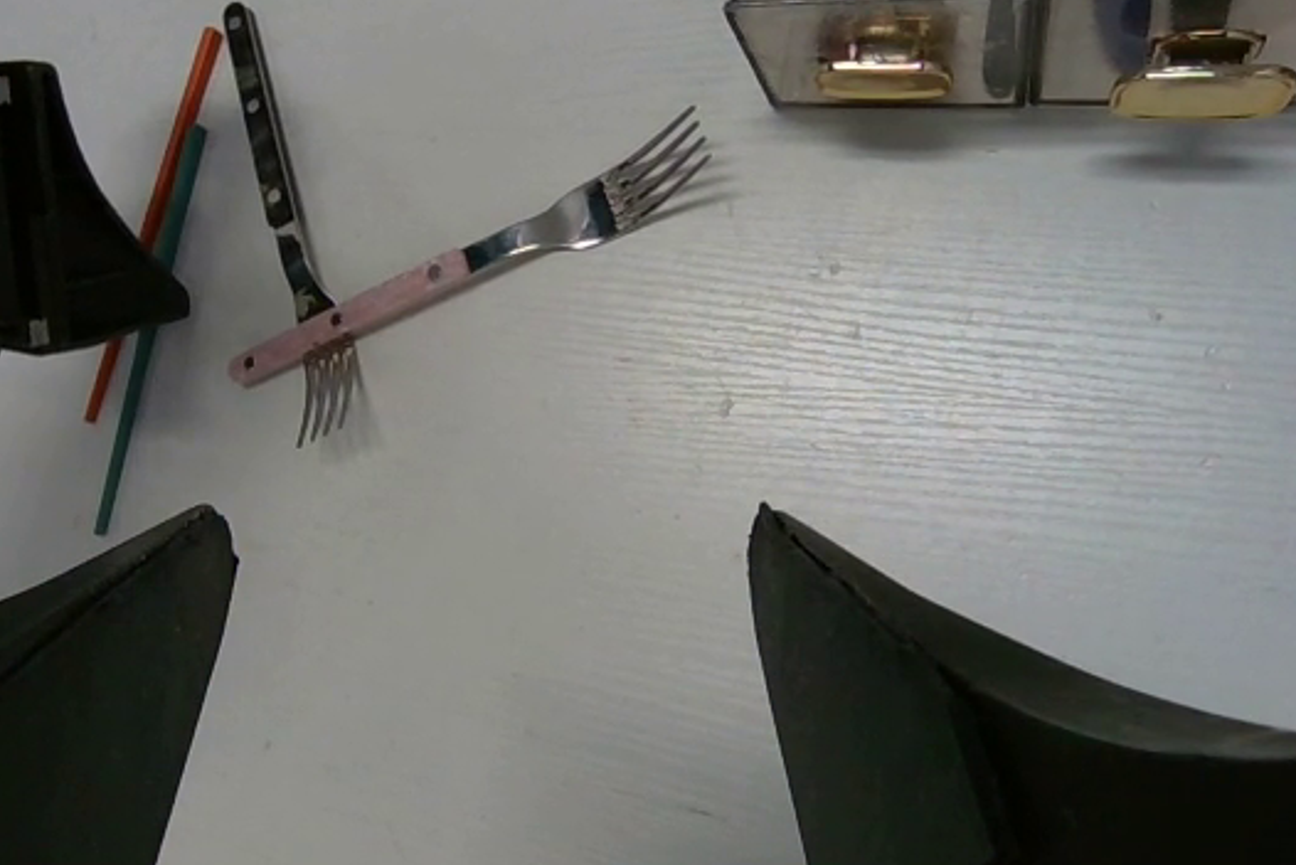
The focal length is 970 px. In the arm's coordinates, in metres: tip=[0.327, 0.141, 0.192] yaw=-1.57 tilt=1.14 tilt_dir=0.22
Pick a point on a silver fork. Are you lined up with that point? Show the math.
Silver fork: pixel (604, 210)
Where the gripper would land if lowered straight down: (750, 577)
Gap right in the picture ≈ -0.046 m
Gap up in the picture ≈ 0.130 m
Picture right, in the arm's axes = (cos(yaw), sin(yaw)) = (cos(-1.57), sin(-1.57)) = (0.001, -1.000)
Picture up, in the arm's axes = (-sin(yaw), cos(yaw)) = (1.000, 0.001)
Move = gap right × picture right + gap up × picture up = -0.046 × (0.001, -1.000) + 0.130 × (1.000, 0.001) = (0.130, 0.046) m
Target = tip + move = (0.327, 0.141) + (0.130, 0.046) = (0.457, 0.187) m
Length of the move = √(0.130² + 0.046²) = 0.138 m
Lined up (within 0.02 m)? 0.138 ≥ 0.02, so no
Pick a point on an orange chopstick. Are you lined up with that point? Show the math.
Orange chopstick: pixel (210, 45)
Where the gripper would land if lowered straight down: (750, 577)
Gap right in the picture ≈ -0.234 m
Gap up in the picture ≈ 0.241 m
Picture right, in the arm's axes = (cos(yaw), sin(yaw)) = (cos(-1.57), sin(-1.57)) = (0.001, -1.000)
Picture up, in the arm's axes = (-sin(yaw), cos(yaw)) = (1.000, 0.001)
Move = gap right × picture right + gap up × picture up = -0.234 × (0.001, -1.000) + 0.241 × (1.000, 0.001) = (0.241, 0.234) m
Target = tip + move = (0.327, 0.141) + (0.241, 0.234) = (0.568, 0.375) m
Length of the move = √(0.241² + 0.234²) = 0.336 m
Lined up (within 0.02 m)? 0.336 ≥ 0.02, so no
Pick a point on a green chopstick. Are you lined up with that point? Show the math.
Green chopstick: pixel (166, 250)
Where the gripper would land if lowered straight down: (750, 577)
Gap right in the picture ≈ -0.255 m
Gap up in the picture ≈ 0.147 m
Picture right, in the arm's axes = (cos(yaw), sin(yaw)) = (cos(-1.57), sin(-1.57)) = (0.001, -1.000)
Picture up, in the arm's axes = (-sin(yaw), cos(yaw)) = (1.000, 0.001)
Move = gap right × picture right + gap up × picture up = -0.255 × (0.001, -1.000) + 0.147 × (1.000, 0.001) = (0.147, 0.255) m
Target = tip + move = (0.327, 0.141) + (0.147, 0.255) = (0.474, 0.396) m
Length of the move = √(0.147² + 0.255²) = 0.294 m
Lined up (within 0.02 m)? 0.294 ≥ 0.02, so no
